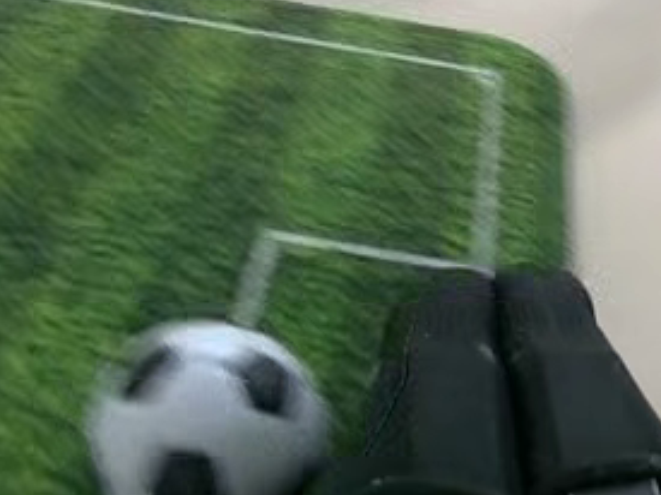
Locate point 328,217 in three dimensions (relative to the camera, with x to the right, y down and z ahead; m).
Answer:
(0.000, -0.004, 0.136)

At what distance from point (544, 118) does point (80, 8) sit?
3.32 inches

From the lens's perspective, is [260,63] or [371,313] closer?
[371,313]

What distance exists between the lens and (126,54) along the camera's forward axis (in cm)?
16.4

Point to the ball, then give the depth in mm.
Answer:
[207, 431], 91 mm

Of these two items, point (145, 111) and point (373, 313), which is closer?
point (373, 313)

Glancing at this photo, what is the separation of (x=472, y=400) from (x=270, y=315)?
0.175 ft

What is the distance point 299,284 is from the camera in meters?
0.127

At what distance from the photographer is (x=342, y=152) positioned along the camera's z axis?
0.147 meters

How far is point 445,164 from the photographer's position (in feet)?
0.479

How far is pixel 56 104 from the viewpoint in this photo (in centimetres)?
15.3

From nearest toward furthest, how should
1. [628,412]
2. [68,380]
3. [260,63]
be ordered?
[628,412]
[68,380]
[260,63]

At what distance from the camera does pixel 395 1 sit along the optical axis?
0.181 metres

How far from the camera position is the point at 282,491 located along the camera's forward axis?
0.300 feet

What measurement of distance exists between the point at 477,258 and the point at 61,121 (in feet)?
0.223

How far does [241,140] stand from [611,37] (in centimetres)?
7.6

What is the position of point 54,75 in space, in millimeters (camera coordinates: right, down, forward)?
(-44, -28, 159)

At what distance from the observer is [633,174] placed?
0.482ft
